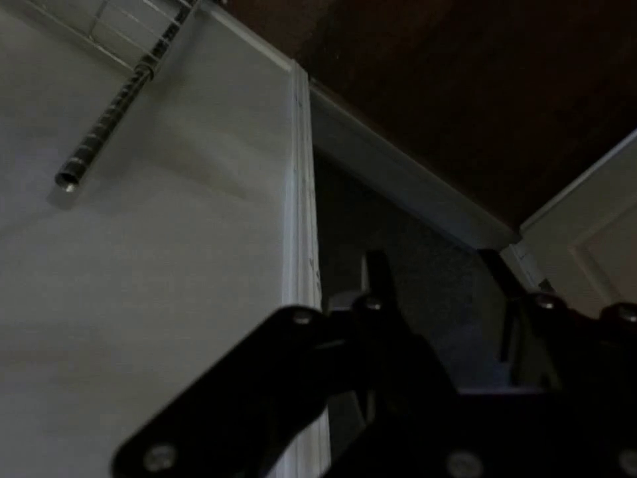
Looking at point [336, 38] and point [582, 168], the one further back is point [582, 168].
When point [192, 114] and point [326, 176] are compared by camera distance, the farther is point [326, 176].
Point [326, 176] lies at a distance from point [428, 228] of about 0.4 m.
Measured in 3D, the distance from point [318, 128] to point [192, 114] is 0.6 m.
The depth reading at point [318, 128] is 1.4 m.
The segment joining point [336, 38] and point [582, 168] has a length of 0.9 m.
